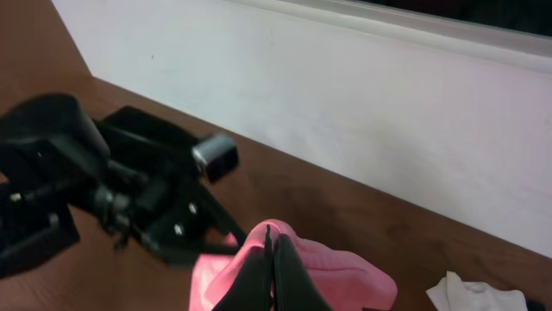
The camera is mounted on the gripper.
From where the camera is, is the spot at (x=536, y=85) the more distant one compared to the spot at (x=378, y=156)? Reply YES or NO.
Answer:
NO.
Tell me the distance from the viewpoint to the spot at (x=81, y=157).
Answer:
The camera sees the spot at (x=81, y=157) at a depth of 0.224 m.
Estimate the camera's range to the spot at (x=45, y=275).
Answer:
The depth at the spot at (x=45, y=275) is 0.536 m.
Give the depth of the spot at (x=448, y=214) relative to the camera.
Answer:
Seen from the camera, the spot at (x=448, y=214) lies at a depth of 0.614 m.
What is the depth separation between the spot at (x=71, y=123) and the spot at (x=380, y=46), the farther of the two?
Answer:
The distance from the camera to the spot at (x=380, y=46) minus the distance to the spot at (x=71, y=123) comes out to 0.234 m.
What is the true 3D distance from the spot at (x=448, y=214) to the spot at (x=536, y=85)?
Answer:
The distance separating the spot at (x=448, y=214) and the spot at (x=536, y=85) is roughly 0.325 m.
